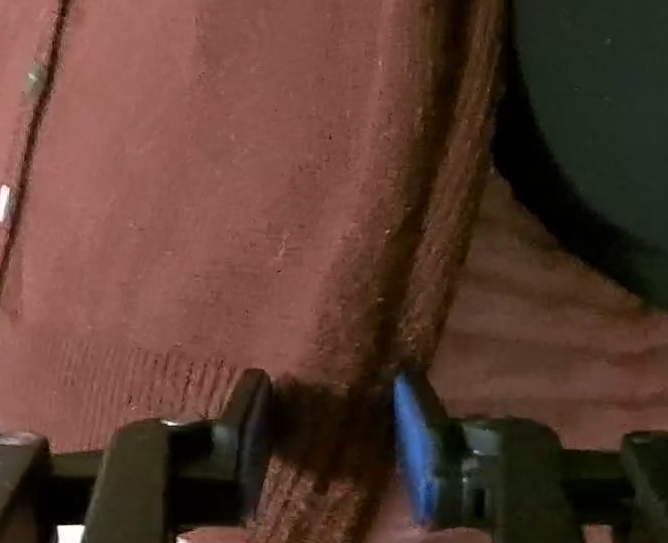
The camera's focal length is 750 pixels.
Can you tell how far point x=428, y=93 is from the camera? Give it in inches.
around 6.7 inches

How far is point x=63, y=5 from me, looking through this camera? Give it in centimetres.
around 36.2 centimetres

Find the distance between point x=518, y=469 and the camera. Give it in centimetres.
around 9.1 centimetres

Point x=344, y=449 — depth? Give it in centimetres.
around 15.3 centimetres

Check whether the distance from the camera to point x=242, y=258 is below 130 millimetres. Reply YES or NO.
NO

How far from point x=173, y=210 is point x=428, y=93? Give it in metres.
around 0.094 metres

